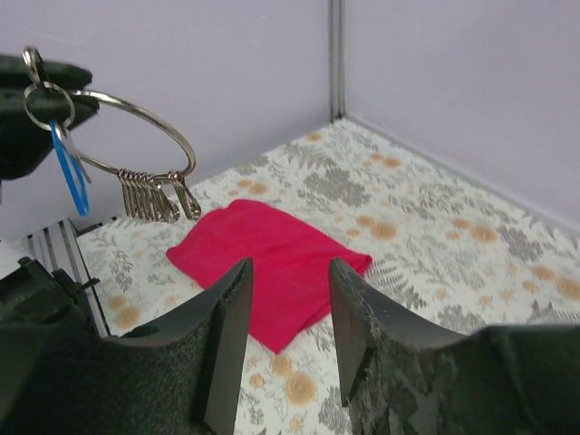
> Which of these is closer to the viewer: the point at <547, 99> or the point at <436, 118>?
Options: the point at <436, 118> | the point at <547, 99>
the point at <547, 99>
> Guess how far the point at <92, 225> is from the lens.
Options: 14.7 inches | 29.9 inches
29.9 inches
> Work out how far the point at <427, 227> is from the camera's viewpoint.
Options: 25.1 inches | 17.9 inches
25.1 inches
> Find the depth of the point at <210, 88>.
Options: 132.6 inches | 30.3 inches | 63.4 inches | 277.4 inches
30.3 inches
